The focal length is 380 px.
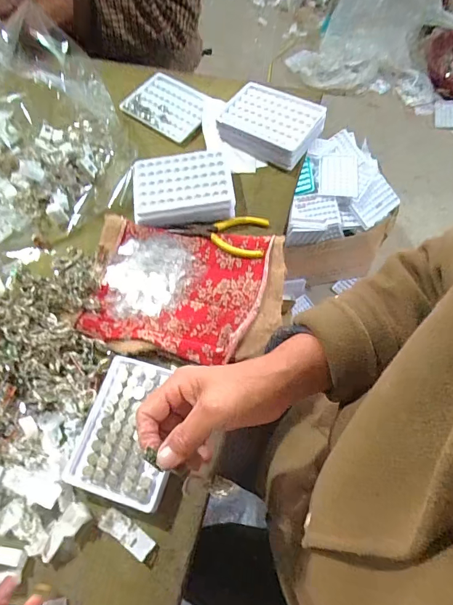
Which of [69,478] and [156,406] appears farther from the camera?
[69,478]

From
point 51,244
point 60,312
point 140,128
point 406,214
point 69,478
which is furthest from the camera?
point 406,214

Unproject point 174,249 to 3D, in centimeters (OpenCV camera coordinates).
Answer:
(-6.4, -6.5, 47.3)

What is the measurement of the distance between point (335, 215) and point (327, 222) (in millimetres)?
30

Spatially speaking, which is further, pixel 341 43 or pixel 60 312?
pixel 341 43

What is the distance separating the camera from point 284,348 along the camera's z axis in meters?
0.324

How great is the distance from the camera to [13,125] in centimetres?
56.4

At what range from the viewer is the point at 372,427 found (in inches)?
9.74

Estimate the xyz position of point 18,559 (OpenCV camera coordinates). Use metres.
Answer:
(-0.195, 0.241, 0.359)

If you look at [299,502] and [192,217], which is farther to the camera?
[192,217]

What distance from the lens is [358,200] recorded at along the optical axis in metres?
0.937

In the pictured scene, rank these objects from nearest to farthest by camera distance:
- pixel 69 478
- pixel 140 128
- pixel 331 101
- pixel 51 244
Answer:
pixel 69 478 → pixel 51 244 → pixel 140 128 → pixel 331 101

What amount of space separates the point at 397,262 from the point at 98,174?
16.19 inches

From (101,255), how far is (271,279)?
21.1 centimetres

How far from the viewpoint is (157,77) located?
613mm

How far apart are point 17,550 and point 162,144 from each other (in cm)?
52.3

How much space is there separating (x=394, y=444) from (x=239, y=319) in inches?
8.98

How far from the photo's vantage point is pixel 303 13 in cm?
179.8

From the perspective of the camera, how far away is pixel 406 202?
128.7 centimetres

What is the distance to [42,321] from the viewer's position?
446mm

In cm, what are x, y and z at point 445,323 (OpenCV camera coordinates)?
(12.7, 1.2, 22.2)

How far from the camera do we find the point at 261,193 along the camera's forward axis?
52.1 centimetres

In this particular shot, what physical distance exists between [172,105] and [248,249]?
287 mm
